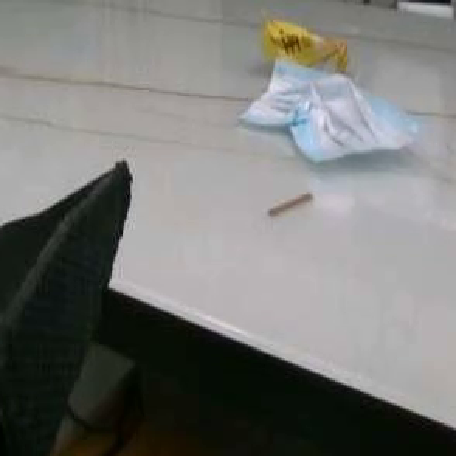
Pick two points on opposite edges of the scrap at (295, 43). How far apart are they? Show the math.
Real size ~ 8.7 cm
Edge pixels: (261, 38), (347, 52)
Size in the image = sqrt((347 - 261)**2 + (52 - 38)**2) = 87 px
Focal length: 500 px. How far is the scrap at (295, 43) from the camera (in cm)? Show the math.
Depth = focal length * real size / size in the image = 500 * 8.7 / 87 = 50.0 cm
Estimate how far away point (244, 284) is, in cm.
24.1
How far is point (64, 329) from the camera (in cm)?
8.6
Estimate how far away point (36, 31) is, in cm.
58.4
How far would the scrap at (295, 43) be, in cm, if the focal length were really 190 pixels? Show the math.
Depth = focal length * real size / size in the image = 190 * 8.7 / 87 = 19.0 cm
